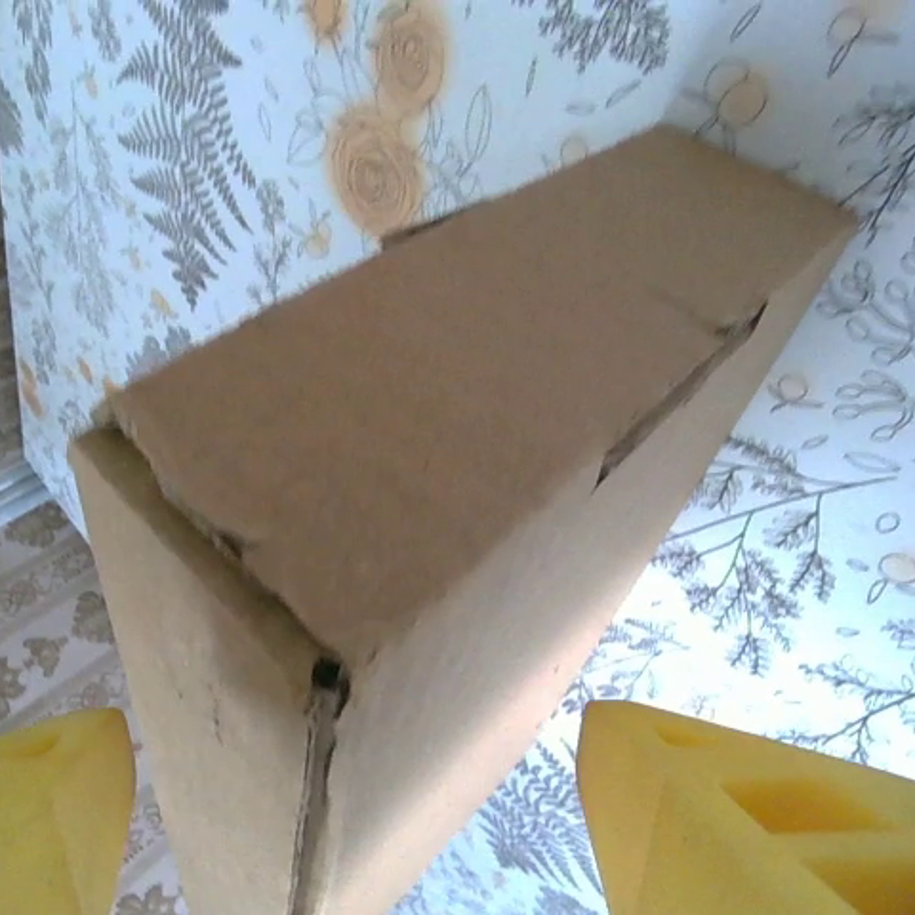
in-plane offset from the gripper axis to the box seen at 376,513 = Right: 2 millimeters, then up: 28 millimeters.
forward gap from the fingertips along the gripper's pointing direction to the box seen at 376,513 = 8 millimeters.
